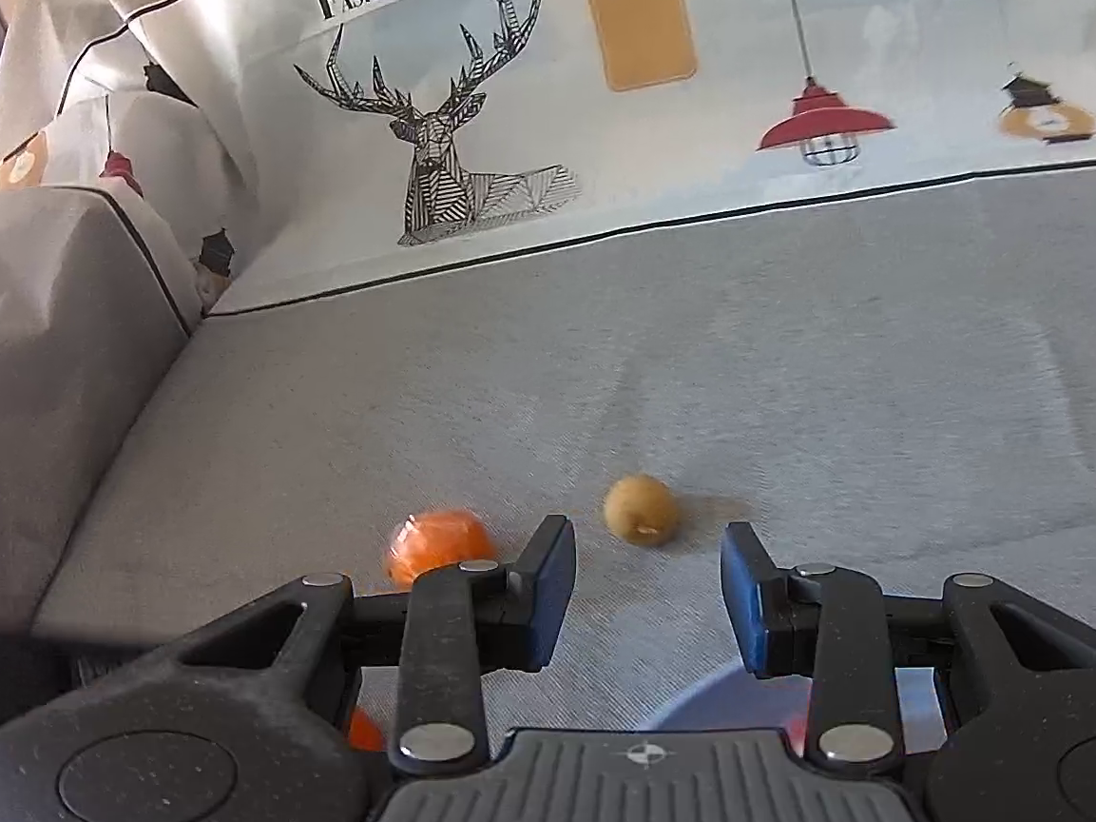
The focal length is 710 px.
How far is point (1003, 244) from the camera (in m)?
0.306
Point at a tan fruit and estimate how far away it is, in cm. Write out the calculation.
Pixel: (642, 509)
Edge pixels: (604, 495), (680, 526)
Apparent size = √((680 − 604)² + (526 − 495)²) = 82 px
Actual size ≈ 3.0 cm
Depth = focal length × actual size ÷ apparent size = 710 × 3.0 ÷ 82 = 26.0 cm
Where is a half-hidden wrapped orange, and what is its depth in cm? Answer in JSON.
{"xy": [439, 540], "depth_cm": 24.7}
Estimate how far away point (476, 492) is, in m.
0.294
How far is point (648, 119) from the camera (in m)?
0.435
